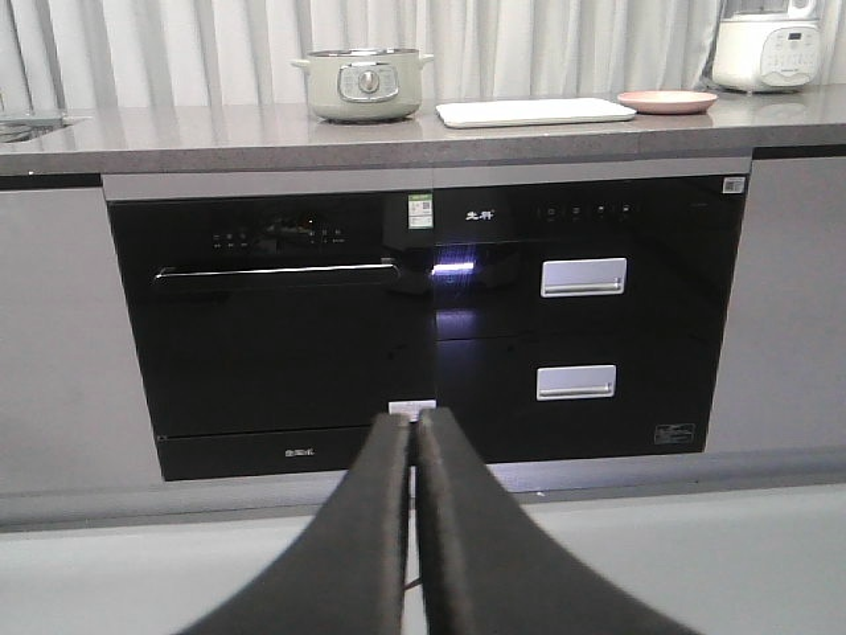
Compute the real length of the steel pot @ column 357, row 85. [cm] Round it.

24 centimeters.

